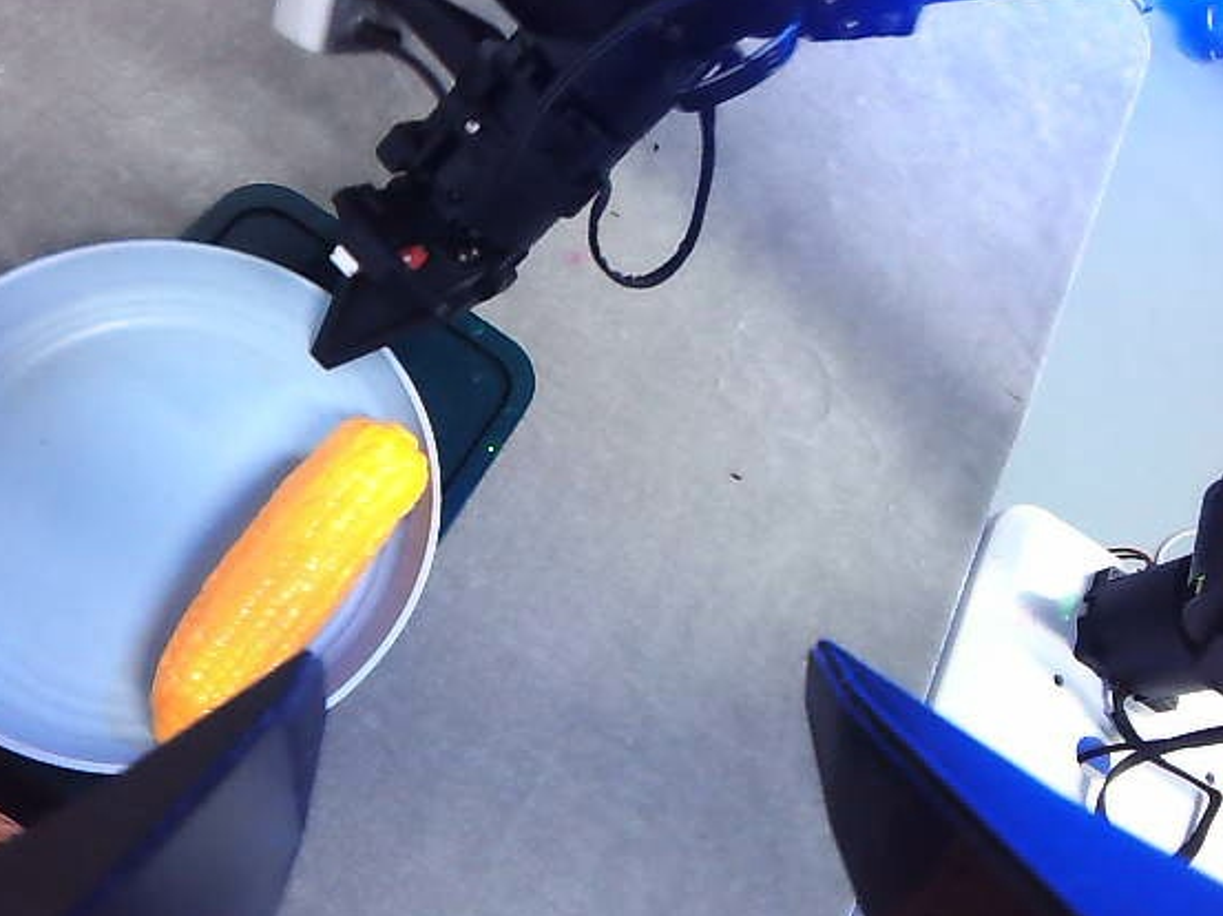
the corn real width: 1.8 inches.
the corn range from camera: 14.7 inches.
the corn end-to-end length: 5.6 inches.
